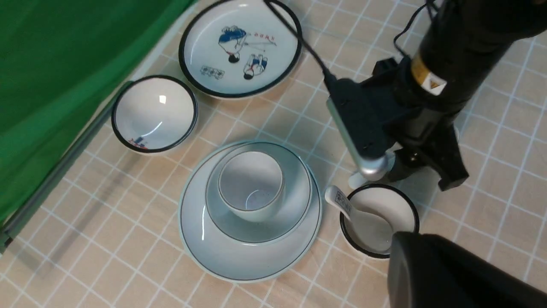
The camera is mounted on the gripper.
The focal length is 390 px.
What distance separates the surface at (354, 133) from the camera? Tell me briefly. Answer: Roughly 13 inches.
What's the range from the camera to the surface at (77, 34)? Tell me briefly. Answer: Roughly 20 inches from the viewpoint.
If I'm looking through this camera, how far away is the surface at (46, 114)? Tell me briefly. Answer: 21 inches or so.
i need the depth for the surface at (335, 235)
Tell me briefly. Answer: Roughly 18 inches.
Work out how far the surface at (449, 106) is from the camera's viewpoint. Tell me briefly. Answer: 12 inches, roughly.
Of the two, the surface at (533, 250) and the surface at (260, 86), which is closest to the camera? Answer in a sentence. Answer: That would be the surface at (533, 250).
